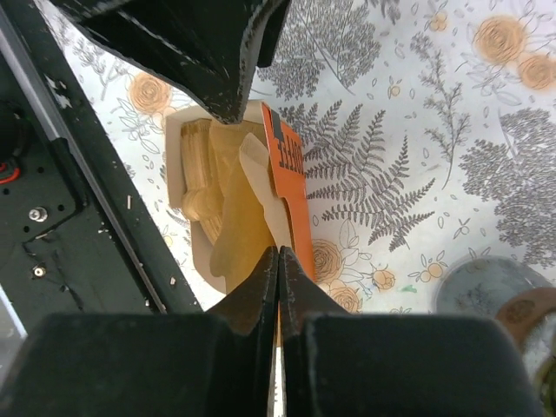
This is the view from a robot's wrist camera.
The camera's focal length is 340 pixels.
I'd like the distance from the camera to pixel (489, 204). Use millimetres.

283

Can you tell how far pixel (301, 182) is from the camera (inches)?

10.6

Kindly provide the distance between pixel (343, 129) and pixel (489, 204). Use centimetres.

13.8

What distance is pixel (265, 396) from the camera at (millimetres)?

67

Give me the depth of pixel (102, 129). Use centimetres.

31.6

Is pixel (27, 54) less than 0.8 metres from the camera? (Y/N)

Y.

